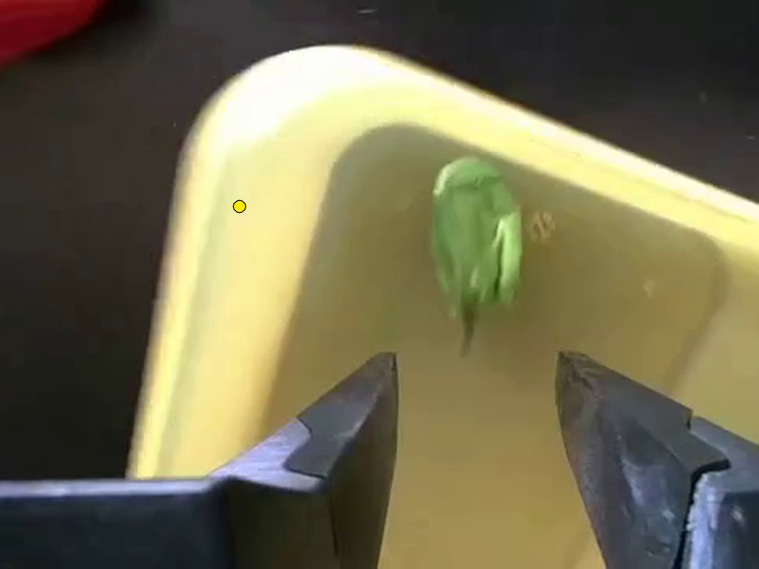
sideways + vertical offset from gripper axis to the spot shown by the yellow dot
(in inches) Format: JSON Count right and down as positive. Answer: {"right_in": -2.4, "down_in": -1.2}
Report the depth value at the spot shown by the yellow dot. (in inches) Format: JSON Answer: {"result_in": 5.1}
